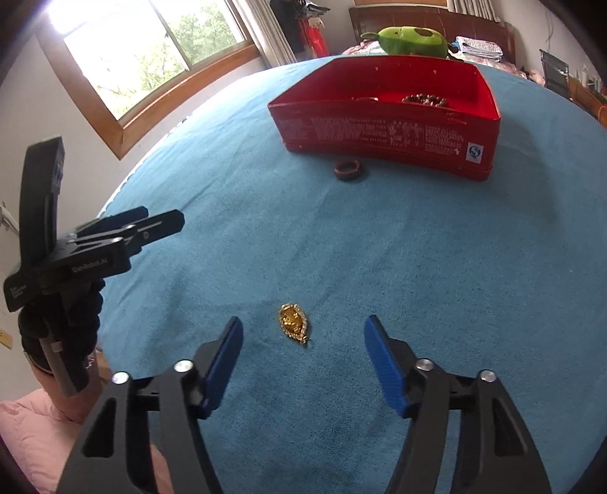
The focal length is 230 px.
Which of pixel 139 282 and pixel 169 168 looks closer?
pixel 139 282

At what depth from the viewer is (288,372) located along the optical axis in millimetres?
143

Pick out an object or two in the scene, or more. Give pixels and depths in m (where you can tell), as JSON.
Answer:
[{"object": "red tray", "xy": [379, 129], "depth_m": 0.184}, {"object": "brown ring", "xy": [348, 169]}, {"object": "green avocado plush", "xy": [412, 40]}, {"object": "gold pendant", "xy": [293, 322], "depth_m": 0.156}]

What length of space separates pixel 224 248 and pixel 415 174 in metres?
0.20

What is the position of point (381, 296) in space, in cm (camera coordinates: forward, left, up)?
(14.9, -5.2, -2.5)

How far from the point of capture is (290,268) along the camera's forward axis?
183 millimetres

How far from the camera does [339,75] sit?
0.31 m

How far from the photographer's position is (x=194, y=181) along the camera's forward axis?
1.029ft

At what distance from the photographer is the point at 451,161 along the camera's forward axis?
0.17 meters

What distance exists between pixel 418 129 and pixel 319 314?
0.574 feet

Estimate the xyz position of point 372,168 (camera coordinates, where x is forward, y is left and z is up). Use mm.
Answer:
(210, -68, 89)

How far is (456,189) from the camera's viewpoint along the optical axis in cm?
16.8

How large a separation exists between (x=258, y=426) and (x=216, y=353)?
0.295 feet

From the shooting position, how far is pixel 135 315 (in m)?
0.22

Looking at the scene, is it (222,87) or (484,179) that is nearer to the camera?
(484,179)

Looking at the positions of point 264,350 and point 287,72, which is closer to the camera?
point 264,350

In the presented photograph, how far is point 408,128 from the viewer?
167 mm

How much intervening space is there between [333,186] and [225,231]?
0.12m
